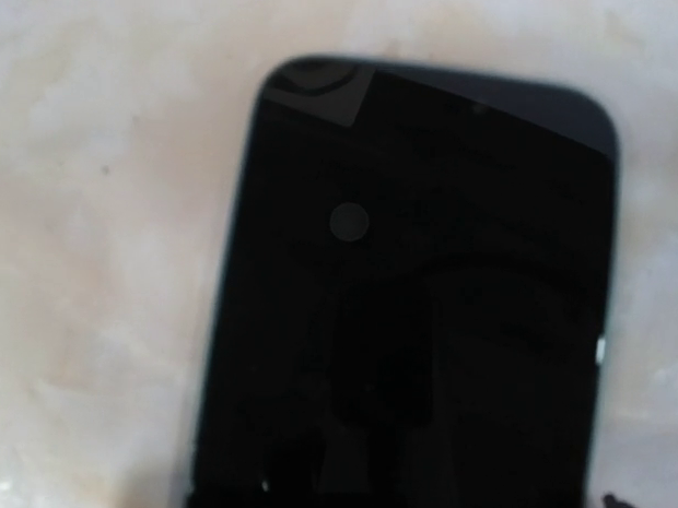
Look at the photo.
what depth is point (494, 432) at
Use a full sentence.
The z-distance from the camera to point (494, 432) is 98 mm.
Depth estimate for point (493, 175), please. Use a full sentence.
The distance between the camera and point (493, 175) comes out to 107 mm.
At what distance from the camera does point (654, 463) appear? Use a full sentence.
The photo places point (654, 463) at a depth of 98 mm.
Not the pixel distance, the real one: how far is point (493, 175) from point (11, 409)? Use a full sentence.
Taking depth into account, point (493, 175) and point (11, 409) are 110 mm apart.
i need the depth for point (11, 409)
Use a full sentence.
The range from the camera to point (11, 409) is 105 mm.
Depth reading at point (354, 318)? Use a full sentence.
The estimated depth of point (354, 318) from the camera is 103 mm.
